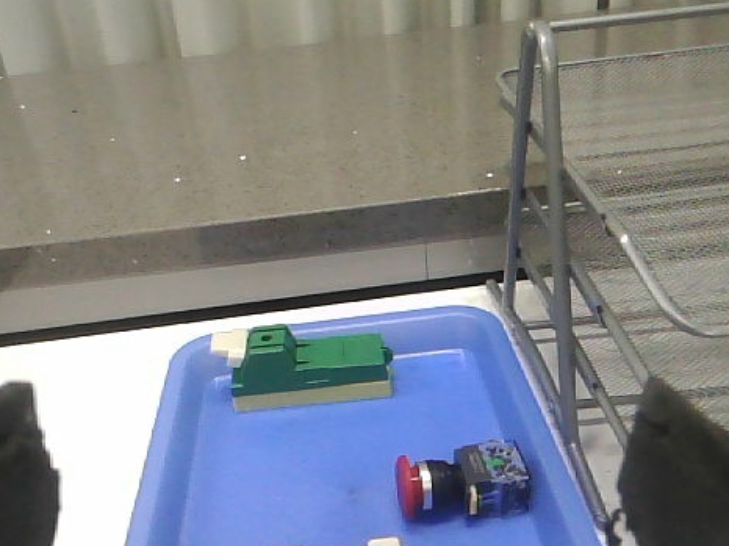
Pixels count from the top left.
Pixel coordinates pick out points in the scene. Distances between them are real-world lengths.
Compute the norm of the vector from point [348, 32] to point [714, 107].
roughly 0.730 m

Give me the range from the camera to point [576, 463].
roughly 0.481 m

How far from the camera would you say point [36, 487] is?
roughly 0.089 m

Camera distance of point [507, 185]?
roughly 0.666 m

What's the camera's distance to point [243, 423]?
roughly 0.561 m

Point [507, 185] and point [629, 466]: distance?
roughly 0.584 m

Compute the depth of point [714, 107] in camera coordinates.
roughly 0.609 m

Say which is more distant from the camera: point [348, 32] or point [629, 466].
point [348, 32]

